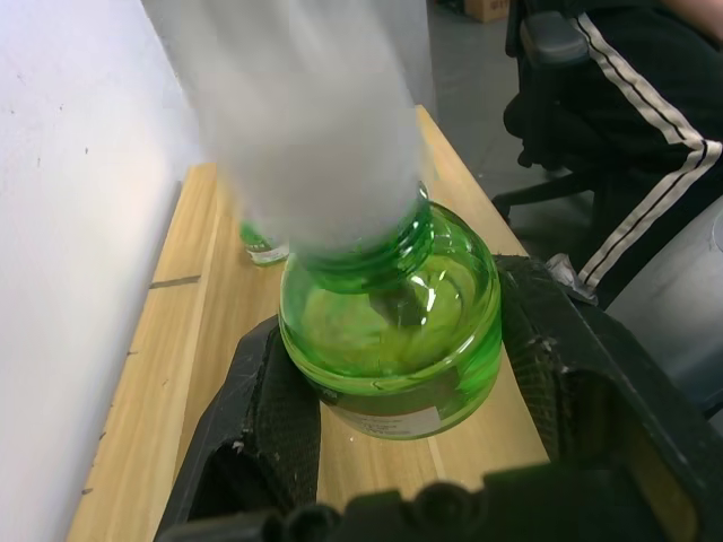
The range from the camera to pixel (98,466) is 261 millimeters.
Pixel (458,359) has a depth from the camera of 75 millimeters.
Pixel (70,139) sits 342 millimeters from the camera.
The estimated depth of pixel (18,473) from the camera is 247 millimeters.
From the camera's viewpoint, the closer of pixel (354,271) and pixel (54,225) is pixel (354,271).
